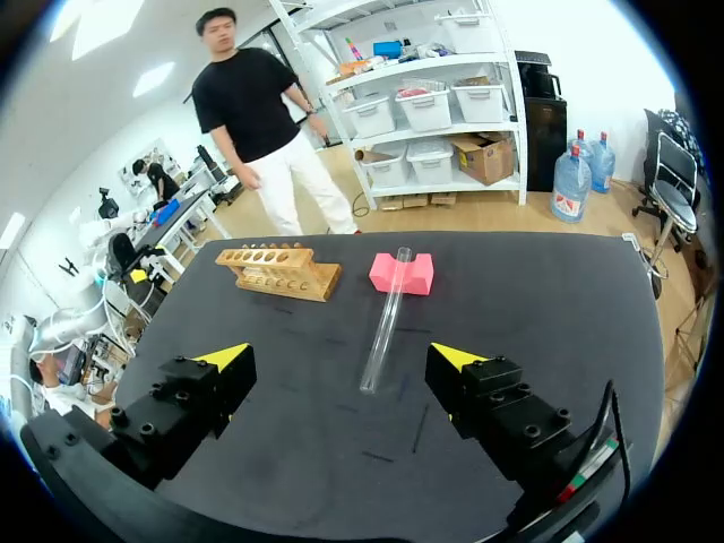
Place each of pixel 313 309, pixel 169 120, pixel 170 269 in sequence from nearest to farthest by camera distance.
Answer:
pixel 313 309 < pixel 170 269 < pixel 169 120

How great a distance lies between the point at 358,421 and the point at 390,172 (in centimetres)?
157.5

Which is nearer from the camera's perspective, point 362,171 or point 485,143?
point 485,143

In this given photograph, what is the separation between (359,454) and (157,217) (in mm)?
2340

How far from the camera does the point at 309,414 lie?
255mm

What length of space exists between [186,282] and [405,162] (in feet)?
4.870

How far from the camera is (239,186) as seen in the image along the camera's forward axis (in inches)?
145.42

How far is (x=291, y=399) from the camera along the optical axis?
27.7 centimetres

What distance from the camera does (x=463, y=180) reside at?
4.569 feet

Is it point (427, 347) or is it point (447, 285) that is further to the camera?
point (447, 285)

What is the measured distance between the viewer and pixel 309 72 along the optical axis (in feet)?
8.452

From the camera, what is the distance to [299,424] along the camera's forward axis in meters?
0.248

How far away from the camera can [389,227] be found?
1.637 meters

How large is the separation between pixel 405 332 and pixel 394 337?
0.016 meters

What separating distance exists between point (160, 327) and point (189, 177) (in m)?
4.231

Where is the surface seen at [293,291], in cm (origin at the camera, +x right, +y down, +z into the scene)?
(-9.1, 4.8, 39.8)

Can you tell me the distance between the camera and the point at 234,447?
0.241 meters

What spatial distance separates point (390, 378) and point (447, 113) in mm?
1312

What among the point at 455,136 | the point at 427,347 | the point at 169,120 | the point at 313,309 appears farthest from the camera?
the point at 169,120

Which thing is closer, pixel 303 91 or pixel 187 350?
pixel 187 350

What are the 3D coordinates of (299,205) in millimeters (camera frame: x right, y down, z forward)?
(-504, -610, 2446)

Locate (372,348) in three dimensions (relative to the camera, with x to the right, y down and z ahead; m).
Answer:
(0.032, 0.107, 0.283)

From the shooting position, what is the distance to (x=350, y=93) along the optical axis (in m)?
1.557
